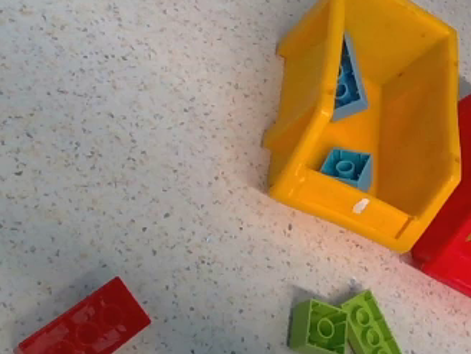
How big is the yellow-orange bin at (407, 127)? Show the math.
Actual size ~ 16.1 cm
Edge pixels: (284, 60), (459, 178)
Size in the image = sqrt((459 - 284)**2 + (178 - 60)**2) = 211 px
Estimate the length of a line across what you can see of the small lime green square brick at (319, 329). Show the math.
Actual size ~ 3.8 cm
Edge pixels: (292, 324), (346, 334)
Size in the image = sqrt((346 - 292)**2 + (334 - 324)**2) = 55 px
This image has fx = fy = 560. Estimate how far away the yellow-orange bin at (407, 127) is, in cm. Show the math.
Depth = focal length * actual size / size in the image = 560 * 16.1 / 211 = 42.7 cm
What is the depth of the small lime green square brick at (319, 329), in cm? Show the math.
Depth = focal length * actual size / size in the image = 560 * 3.8 / 55 = 38.7 cm
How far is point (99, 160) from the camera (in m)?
0.346
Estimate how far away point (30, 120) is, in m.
0.332
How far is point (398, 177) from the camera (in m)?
0.433
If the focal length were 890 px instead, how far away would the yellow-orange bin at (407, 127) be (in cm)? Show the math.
Depth = focal length * actual size / size in the image = 890 * 16.1 / 211 = 67.9 cm
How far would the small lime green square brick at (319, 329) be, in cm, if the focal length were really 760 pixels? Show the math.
Depth = focal length * actual size / size in the image = 760 * 3.8 / 55 = 52.5 cm
